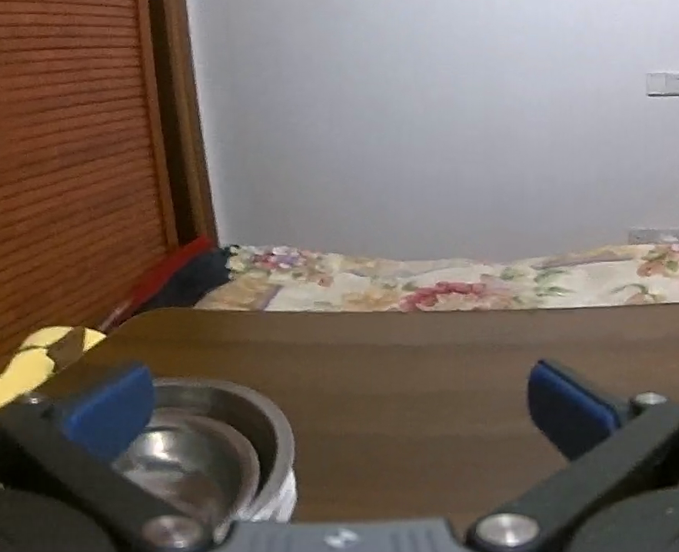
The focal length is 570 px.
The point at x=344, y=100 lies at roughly 223 centimetres from the camera.
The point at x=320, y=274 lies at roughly 152 centimetres from the camera.
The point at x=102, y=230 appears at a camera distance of 122 centimetres.
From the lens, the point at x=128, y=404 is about 11 centimetres away.
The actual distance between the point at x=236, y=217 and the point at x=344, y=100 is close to 75 centimetres.
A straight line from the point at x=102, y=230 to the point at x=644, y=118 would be 188 centimetres long.
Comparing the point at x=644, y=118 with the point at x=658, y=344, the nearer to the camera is the point at x=658, y=344.
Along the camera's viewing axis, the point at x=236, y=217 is 258 centimetres out.
